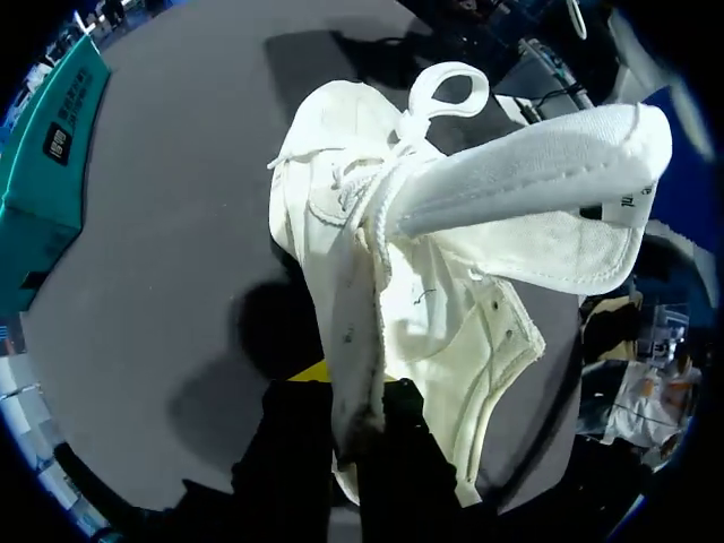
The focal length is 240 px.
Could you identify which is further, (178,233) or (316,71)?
(316,71)

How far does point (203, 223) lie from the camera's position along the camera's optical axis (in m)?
0.17

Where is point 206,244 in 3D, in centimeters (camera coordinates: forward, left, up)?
(17.5, 12.5, 2.2)

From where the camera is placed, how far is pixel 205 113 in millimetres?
178

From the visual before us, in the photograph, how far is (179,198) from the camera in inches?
6.72

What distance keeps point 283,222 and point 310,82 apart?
174 millimetres

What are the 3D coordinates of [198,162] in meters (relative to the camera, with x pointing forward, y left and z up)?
(0.176, 0.148, 0.103)

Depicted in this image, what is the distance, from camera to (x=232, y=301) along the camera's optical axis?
0.581ft

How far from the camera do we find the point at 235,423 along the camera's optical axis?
0.17 meters

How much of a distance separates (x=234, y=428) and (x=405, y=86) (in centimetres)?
41.5

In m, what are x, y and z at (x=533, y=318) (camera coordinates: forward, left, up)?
(0.239, -0.229, -0.061)

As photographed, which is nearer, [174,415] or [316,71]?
[174,415]

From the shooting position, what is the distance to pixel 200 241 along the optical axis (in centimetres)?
17.4

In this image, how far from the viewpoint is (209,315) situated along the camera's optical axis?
0.17 m

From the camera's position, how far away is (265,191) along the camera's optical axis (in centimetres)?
18.8

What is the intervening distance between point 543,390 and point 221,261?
0.44 metres

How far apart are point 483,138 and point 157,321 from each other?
416 millimetres

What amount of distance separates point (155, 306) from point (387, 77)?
1.160 ft

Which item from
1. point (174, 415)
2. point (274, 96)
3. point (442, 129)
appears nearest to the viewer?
point (174, 415)

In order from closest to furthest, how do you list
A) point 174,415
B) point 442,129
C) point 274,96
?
1. point 174,415
2. point 274,96
3. point 442,129

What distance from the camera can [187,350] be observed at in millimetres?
165

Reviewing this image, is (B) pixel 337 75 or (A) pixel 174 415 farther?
(B) pixel 337 75

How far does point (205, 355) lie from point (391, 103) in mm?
314
